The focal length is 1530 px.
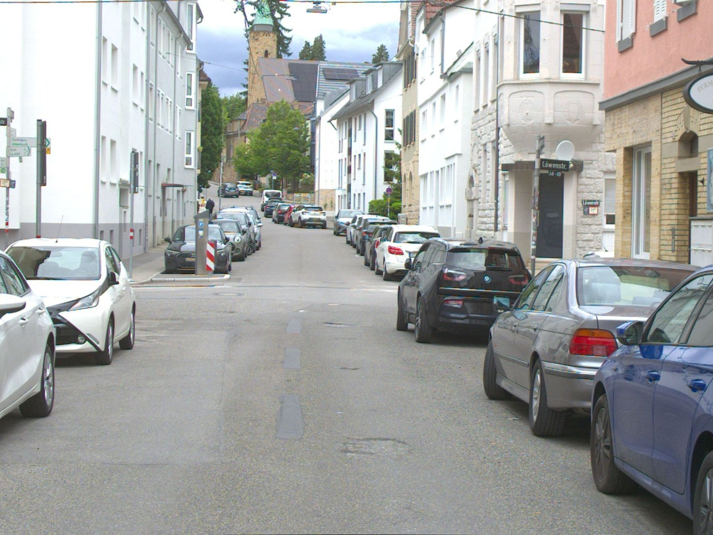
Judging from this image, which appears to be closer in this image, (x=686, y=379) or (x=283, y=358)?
(x=686, y=379)

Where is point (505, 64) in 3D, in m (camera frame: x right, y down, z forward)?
(4.62, -6.27, 47.50)

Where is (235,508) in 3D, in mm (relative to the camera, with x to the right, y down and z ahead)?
(-685, 1357, 8642)

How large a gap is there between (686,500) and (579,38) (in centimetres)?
3816

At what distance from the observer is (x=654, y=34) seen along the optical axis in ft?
83.4

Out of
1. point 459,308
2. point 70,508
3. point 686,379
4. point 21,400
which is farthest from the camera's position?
point 459,308

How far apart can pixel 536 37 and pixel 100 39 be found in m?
11.6

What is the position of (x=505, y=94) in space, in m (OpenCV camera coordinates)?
(4.61, -5.32, 47.26)

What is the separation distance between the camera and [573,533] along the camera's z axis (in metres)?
8.16

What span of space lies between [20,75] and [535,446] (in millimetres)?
31406

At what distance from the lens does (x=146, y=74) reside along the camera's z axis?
1964 inches

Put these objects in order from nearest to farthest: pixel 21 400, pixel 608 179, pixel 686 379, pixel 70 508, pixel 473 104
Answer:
pixel 686 379 < pixel 70 508 < pixel 21 400 < pixel 608 179 < pixel 473 104

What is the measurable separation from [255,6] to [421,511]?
2480 cm

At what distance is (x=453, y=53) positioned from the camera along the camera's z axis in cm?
6311

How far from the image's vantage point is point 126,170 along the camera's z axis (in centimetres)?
4626

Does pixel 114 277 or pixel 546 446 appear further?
pixel 114 277

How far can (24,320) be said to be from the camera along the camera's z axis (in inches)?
438

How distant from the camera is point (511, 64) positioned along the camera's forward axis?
4714cm

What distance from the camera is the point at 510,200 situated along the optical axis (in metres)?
45.2

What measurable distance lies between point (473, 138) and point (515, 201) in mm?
11866

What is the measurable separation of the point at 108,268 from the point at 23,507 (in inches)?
426

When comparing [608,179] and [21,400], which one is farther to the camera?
[608,179]

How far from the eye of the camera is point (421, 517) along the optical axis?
8516mm
